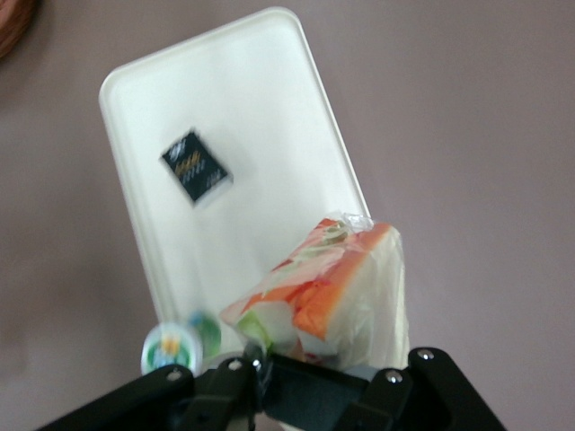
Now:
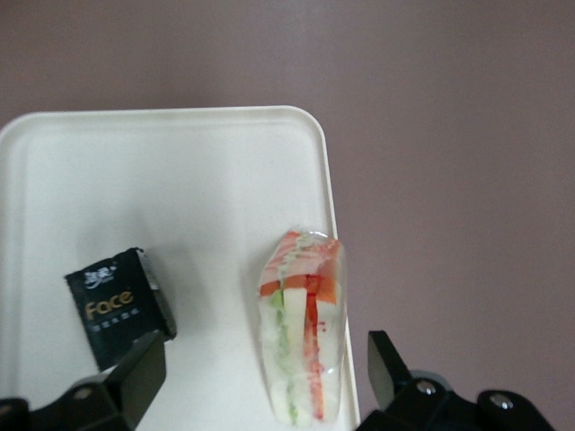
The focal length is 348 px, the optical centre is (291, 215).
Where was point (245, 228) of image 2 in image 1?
[262, 104]
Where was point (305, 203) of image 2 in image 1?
[300, 76]
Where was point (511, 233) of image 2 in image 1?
[474, 53]
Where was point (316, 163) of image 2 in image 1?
[302, 46]
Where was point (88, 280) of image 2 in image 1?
[171, 156]
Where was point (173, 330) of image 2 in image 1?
[229, 175]
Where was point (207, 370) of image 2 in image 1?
[258, 199]
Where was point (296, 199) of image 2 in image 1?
[292, 75]
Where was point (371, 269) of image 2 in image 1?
[358, 110]
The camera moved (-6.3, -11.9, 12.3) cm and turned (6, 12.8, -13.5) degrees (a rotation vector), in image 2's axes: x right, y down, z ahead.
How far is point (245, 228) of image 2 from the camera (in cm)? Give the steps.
Same point in image 1: (262, 104)
Lens distortion: small
With the camera's turn undone = (262, 104) rotated by (-6, -12.8, 13.5) degrees = (207, 127)
Disparity in y = 127 - 228 = -101 px
Pixels from centre = 127 - 215 = -88 px
Depth = (focal length * move down - pixels from centre * move ahead) / disparity = (348 * (-11.9) - (-88) * 12.3) / (-101) = (-4141.2 - (-1082.4)) / (-101) = -3058.8 / (-101) = 30.3 cm
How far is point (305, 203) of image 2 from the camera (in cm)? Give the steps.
Same point in image 1: (300, 76)
Lens distortion: small
With the camera's turn undone = (300, 76) rotated by (-6, -12.8, 13.5) degrees = (251, 112)
Disparity in y = 112 - 203 = -91 px
Pixels from centre = 112 - 215 = -103 px
Depth = (focal length * move down - pixels from centre * move ahead) / disparity = (348 * (-11.9) - (-103) * 12.3) / (-91) = (-4141.2 - (-1266.9)) / (-91) = -2874.3 / (-91) = 31.6 cm
